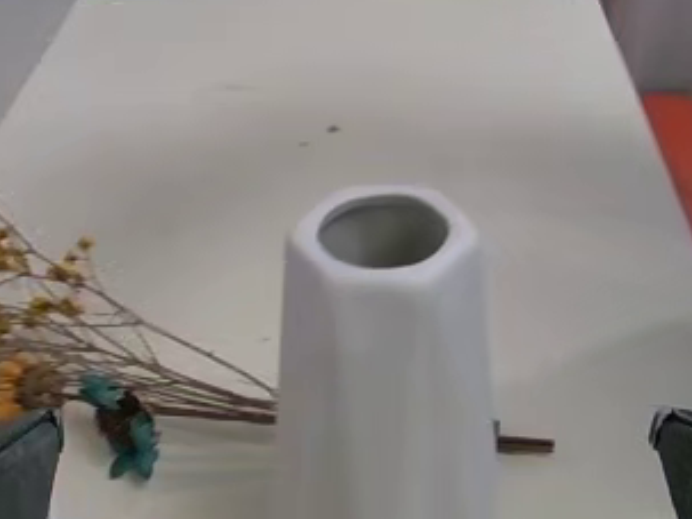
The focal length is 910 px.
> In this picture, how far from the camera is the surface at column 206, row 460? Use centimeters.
Maybe 34 cm.
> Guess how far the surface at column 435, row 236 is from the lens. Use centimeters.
Maybe 22 cm.
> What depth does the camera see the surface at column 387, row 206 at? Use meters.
Close to 0.23 m.
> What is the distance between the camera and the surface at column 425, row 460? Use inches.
Maybe 9 in.
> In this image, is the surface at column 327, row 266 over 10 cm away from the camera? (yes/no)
yes
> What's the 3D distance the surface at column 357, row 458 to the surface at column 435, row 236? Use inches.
That's roughly 2 in.
